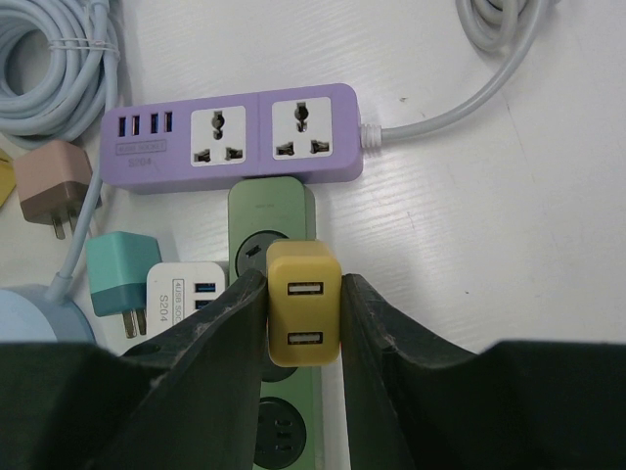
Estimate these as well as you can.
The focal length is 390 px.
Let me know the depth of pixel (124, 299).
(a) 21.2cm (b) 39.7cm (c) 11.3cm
(a)
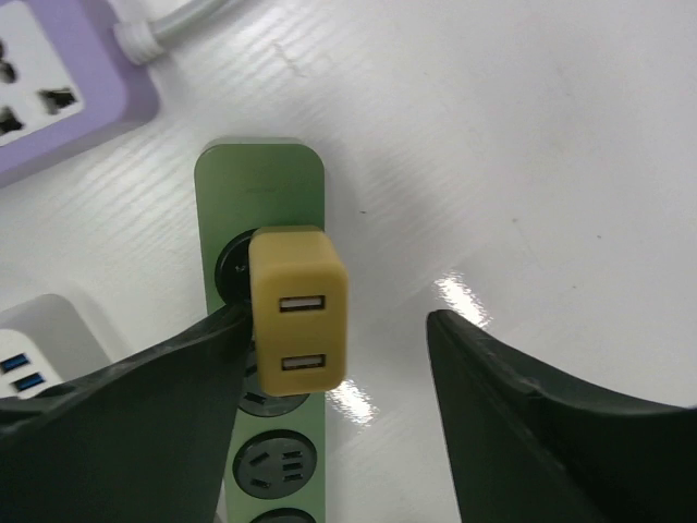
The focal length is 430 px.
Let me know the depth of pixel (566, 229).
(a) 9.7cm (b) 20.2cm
(b)
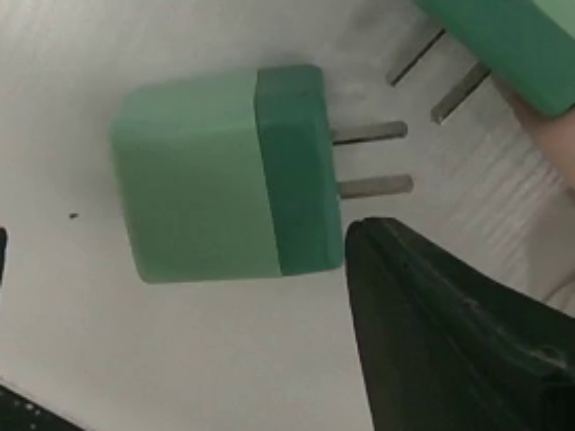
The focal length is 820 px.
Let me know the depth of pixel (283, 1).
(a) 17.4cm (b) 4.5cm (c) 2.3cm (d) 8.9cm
(a)
